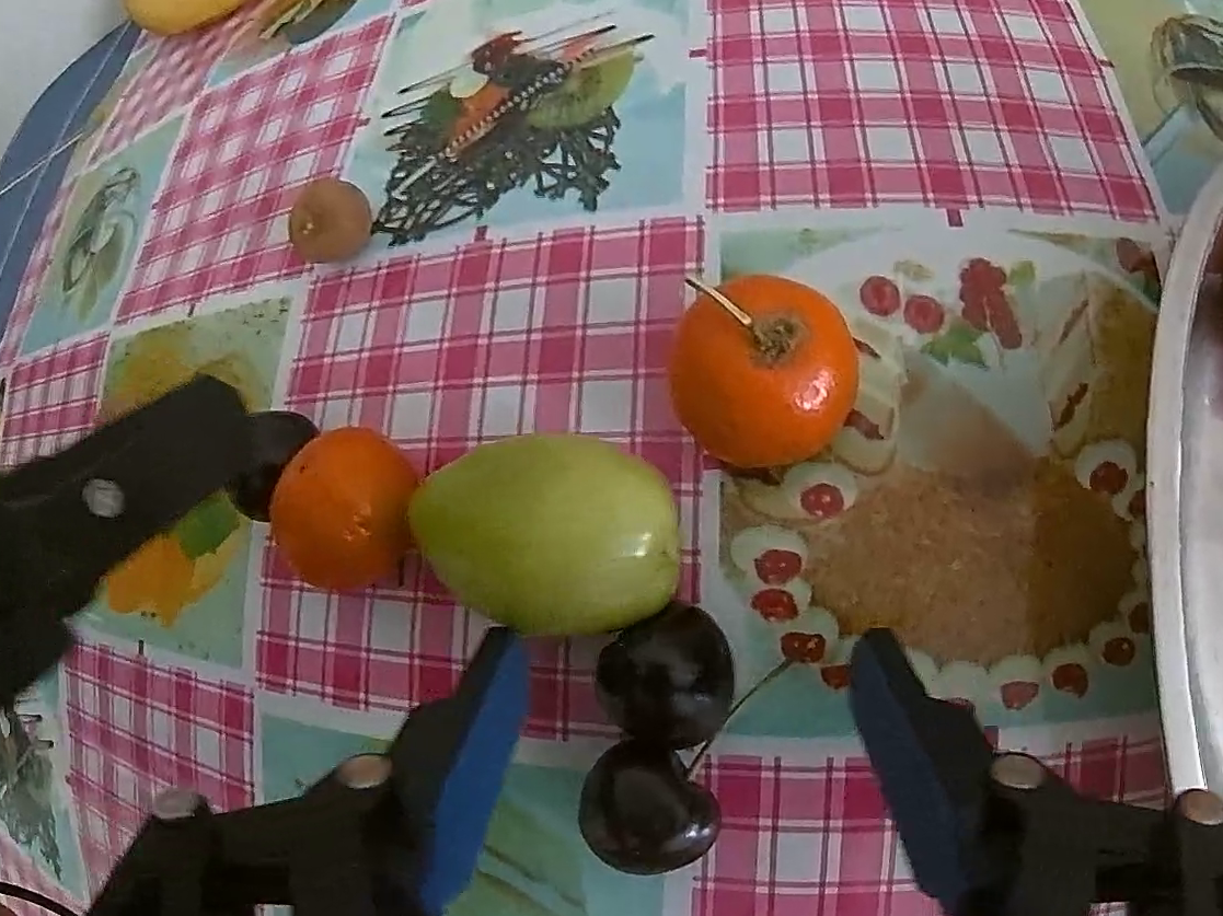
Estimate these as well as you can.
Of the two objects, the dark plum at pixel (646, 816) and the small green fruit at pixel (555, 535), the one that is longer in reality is the small green fruit.
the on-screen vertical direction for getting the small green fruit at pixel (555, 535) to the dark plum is down
